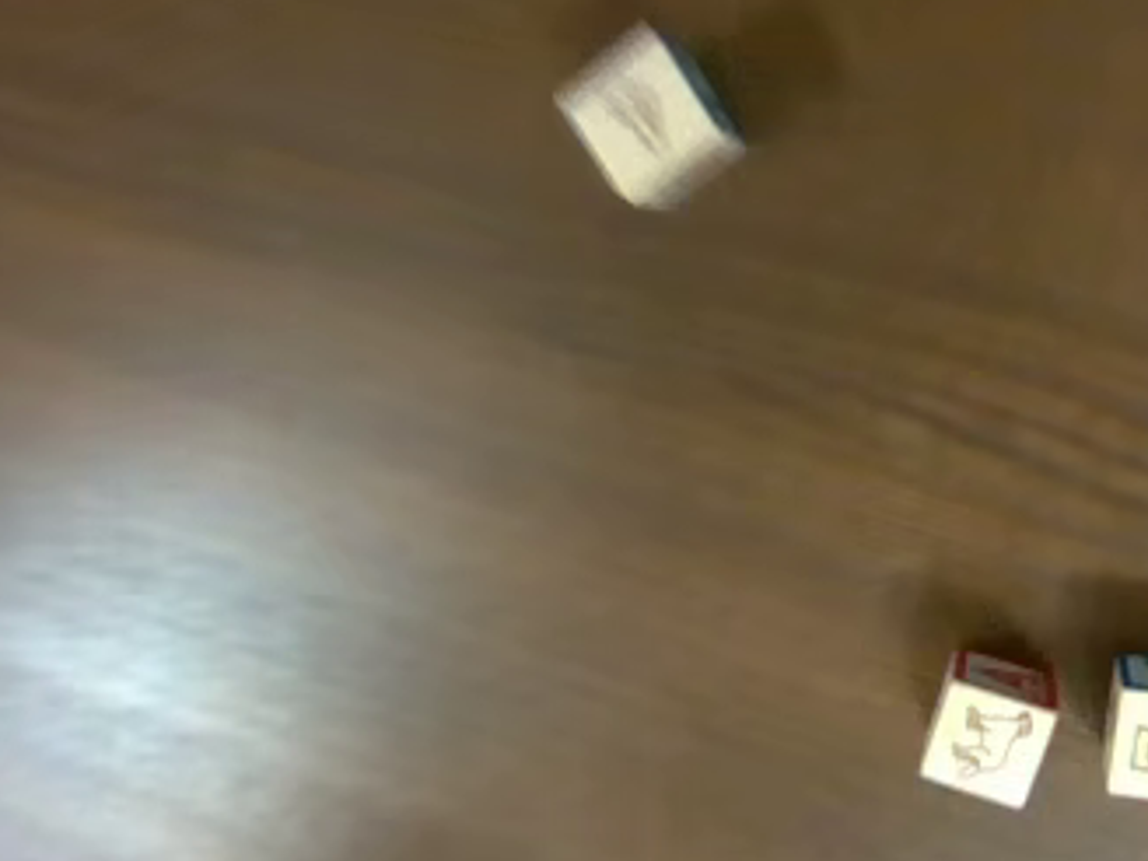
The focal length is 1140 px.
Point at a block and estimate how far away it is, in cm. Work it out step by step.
Position in the image: (656, 131)
Opposite edges: (597, 160), (705, 77)
Size in pixels = sqrt((705 - 597)^2 + (160 - 77)^2) = 136 px
Actual size ≈ 3.5 cm
Distance from the camera = focal length * actual size / size in pixels = 1140 * 3.5 / 136 = 29.3 cm
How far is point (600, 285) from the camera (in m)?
0.34
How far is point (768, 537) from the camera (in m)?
0.34
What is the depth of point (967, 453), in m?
0.32
